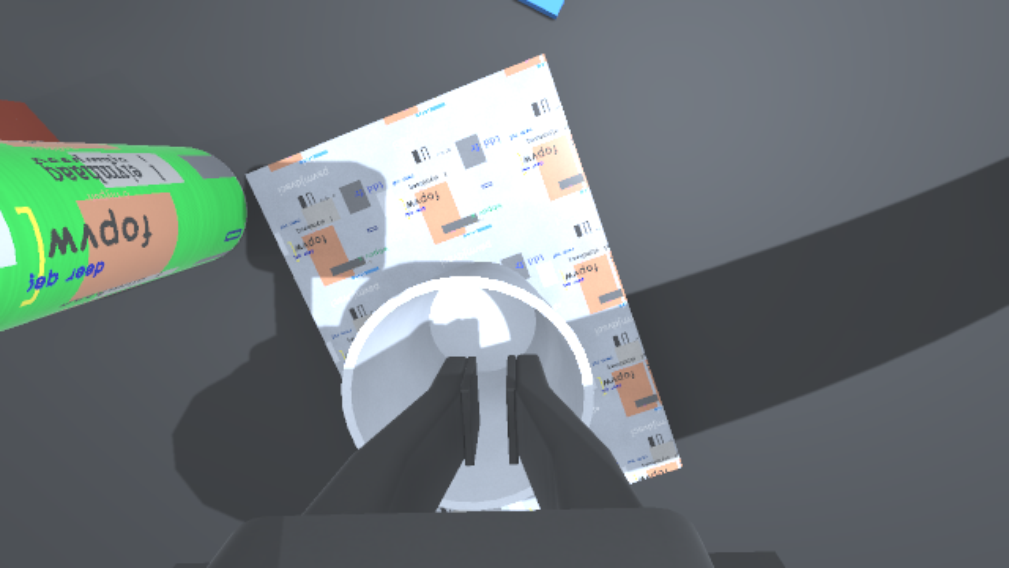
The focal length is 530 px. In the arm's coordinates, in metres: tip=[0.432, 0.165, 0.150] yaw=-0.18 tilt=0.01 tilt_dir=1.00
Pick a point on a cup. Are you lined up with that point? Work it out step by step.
Cup: at (464, 328)
Going straight down, the gripper lands at: (500, 315)
Gap right in the image ~ -0.016 m
Gap up in the image ~ -0.005 m
Image right, in the arm's axes = (cos(yaw), sin(yaw)) = (cos(-0.18), sin(-0.18)) = (0.984, -0.179)
Image up, in the arm's axes = (-sin(yaw), cos(yaw)) = (0.179, 0.984)
Move = gap right * image right + gap up * image up = -0.016 * (0.984, -0.179) + (-0.005) * (0.179, 0.984) = (-0.017, -0.002) m
Goal = tip + move = (0.432, 0.165) + (-0.017, -0.002) = (0.415, 0.163) m
Length of the move = sqrt((-0.017)**2 + (-0.002)**2) = 0.017 m
Lined up (within 0.02 m)? 0.017 < 0.02, so yes
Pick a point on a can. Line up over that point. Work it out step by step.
Can: at (106, 220)
Going straight down, the gripper lands at: (500, 315)
Gap right in the image ~ -0.116 m
Gap up in the image ~ 0.055 m
Image right, in the arm's axes = (cos(yaw), sin(yaw)) = (cos(-0.18), sin(-0.18)) = (0.984, -0.179)
Image up, in the arm's axes = (-sin(yaw), cos(yaw)) = (0.179, 0.984)
Move = gap right * image right + gap up * image up = -0.116 * (0.984, -0.179) + 0.055 * (0.179, 0.984) = (-0.104, 0.075) m
Goal = tip + move = (0.432, 0.165) + (-0.104, 0.075) = (0.328, 0.240) m
Length of the move = sqrt((-0.104)**2 + 0.075**2) = 0.128 m
Lined up already (within 0.02 m)? 0.128 >= 0.02, so no
